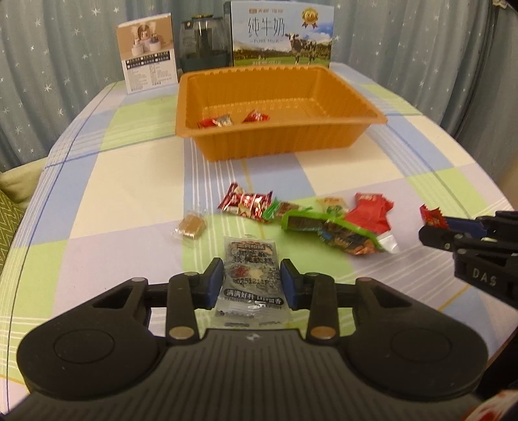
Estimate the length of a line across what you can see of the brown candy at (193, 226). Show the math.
True size ~ 2.4 cm
Opposite edges: (181, 220), (203, 231)
Size in the image = sqrt((203 - 181)**2 + (231 - 220)**2) = 25 px
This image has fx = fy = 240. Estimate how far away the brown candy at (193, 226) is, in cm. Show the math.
Depth = focal length * true size / size in the image = 240 * 2.4 / 25 = 23.0 cm
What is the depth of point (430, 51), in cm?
72.4
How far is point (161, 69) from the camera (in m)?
0.491
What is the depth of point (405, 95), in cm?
95.1
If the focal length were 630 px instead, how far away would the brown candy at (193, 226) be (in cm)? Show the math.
Depth = focal length * true size / size in the image = 630 * 2.4 / 25 = 60.5 cm
